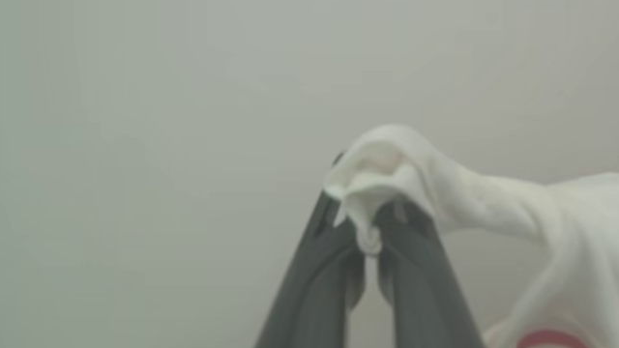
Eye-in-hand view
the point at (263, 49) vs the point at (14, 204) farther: point at (14, 204)
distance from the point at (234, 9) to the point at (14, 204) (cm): 24
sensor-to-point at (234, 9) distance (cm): 36
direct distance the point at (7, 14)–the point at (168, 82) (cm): 12
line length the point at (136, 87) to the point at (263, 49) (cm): 10
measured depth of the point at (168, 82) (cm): 37
